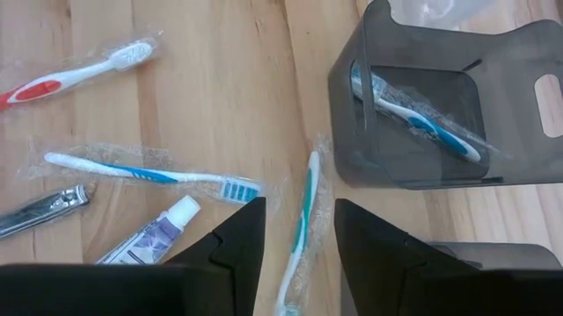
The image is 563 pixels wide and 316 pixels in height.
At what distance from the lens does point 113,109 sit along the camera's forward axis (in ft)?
0.739

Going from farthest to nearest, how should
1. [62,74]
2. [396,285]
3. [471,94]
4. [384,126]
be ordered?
1. [471,94]
2. [384,126]
3. [62,74]
4. [396,285]

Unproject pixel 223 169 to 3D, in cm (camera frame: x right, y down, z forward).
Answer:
(-4.6, 0.8, 23.7)

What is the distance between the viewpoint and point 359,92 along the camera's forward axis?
26.0 cm

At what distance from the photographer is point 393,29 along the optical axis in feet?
0.772

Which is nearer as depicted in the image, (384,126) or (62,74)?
(62,74)

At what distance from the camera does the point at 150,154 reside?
0.226 meters

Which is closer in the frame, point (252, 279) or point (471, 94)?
point (252, 279)

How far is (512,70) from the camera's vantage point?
28.1cm

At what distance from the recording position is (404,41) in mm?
254

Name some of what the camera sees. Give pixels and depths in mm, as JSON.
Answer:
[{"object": "small tube", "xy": [155, 237], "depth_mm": 201}, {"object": "nail clipper", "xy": [44, 209], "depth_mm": 197}]

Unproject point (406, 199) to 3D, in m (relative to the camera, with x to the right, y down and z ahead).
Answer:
(0.122, 0.038, 0.271)

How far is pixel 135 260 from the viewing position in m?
0.200

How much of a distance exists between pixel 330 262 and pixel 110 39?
0.859ft

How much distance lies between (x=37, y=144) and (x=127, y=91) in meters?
0.074

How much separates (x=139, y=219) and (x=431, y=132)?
0.272 meters

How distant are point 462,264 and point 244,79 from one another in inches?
8.95

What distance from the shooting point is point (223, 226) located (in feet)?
0.259
